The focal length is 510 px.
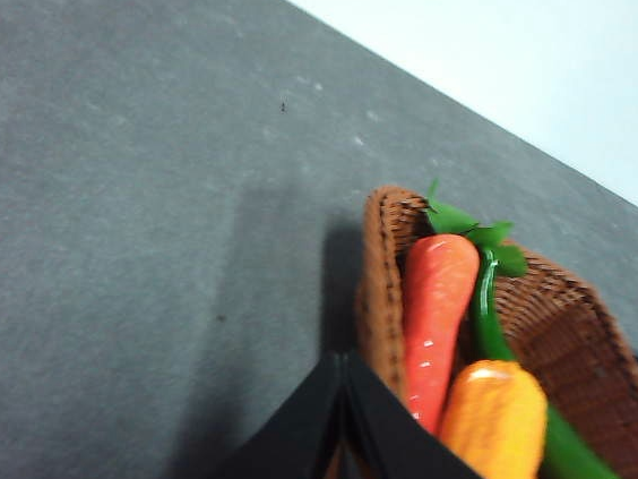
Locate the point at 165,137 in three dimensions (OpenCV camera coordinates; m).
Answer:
(-0.103, -0.069, 0.354)

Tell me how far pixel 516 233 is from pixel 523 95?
30.8 cm

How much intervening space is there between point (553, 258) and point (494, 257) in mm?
253

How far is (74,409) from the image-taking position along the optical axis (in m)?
0.207

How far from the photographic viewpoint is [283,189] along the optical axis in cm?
38.0

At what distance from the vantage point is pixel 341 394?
0.105 m

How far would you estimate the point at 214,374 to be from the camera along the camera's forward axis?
247mm

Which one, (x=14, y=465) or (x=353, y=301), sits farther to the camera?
(x=353, y=301)

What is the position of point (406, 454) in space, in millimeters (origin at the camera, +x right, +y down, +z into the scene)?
(14, 33, 79)

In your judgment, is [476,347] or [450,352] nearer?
[450,352]

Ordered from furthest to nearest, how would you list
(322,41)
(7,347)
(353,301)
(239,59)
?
(322,41)
(239,59)
(353,301)
(7,347)

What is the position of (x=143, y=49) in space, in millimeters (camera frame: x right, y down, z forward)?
(-138, -150, 416)

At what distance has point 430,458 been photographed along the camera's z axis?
7.8 centimetres

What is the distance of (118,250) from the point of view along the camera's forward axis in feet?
0.884

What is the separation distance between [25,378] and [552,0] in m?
0.707

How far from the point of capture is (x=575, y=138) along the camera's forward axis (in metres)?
0.779

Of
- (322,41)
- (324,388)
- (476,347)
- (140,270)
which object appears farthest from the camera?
(322,41)

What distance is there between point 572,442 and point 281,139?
0.299 meters

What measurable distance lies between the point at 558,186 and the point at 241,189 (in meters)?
0.535

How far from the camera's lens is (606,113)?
0.746 m

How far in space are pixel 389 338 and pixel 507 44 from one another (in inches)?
23.98

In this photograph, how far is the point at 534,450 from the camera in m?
0.232

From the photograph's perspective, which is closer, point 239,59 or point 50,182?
point 50,182
